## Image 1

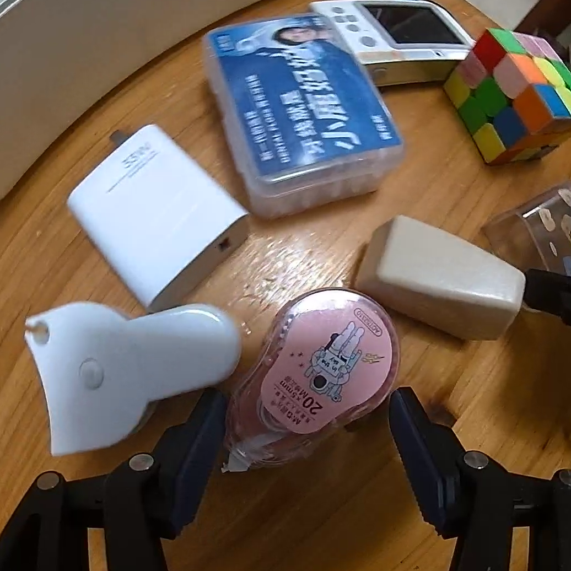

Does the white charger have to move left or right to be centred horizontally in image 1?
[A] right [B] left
[A]
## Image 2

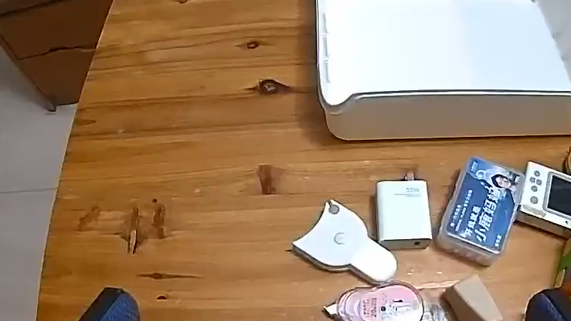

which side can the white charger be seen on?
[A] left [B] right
[B]
